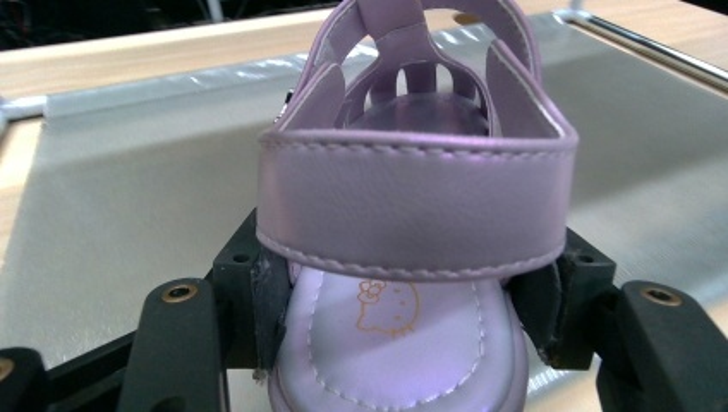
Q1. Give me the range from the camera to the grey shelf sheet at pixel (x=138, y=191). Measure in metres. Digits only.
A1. 0.19

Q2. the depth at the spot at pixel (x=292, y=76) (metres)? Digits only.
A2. 0.28

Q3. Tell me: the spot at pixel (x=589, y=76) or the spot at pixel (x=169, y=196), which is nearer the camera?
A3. spot at pixel (x=169, y=196)

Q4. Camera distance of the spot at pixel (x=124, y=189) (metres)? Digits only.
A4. 0.19

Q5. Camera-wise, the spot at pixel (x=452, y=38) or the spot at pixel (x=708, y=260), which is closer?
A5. spot at pixel (x=708, y=260)

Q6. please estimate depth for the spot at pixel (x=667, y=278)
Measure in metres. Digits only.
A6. 0.15

